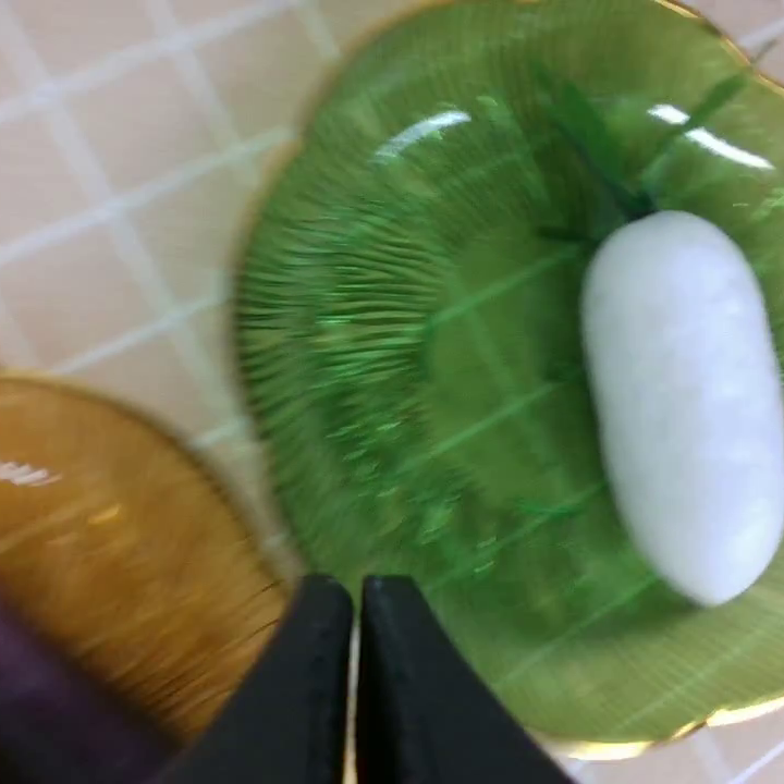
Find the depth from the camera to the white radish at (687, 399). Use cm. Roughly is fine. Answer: Around 28 centimetres.
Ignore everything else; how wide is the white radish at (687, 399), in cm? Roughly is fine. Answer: Around 6 centimetres.
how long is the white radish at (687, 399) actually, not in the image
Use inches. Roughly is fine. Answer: Around 5 inches.
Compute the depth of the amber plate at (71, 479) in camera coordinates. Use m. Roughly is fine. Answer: Around 0.26 metres.
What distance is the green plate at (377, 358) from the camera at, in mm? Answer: Around 302 millimetres.
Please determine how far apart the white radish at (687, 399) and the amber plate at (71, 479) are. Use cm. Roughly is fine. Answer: Around 17 centimetres.
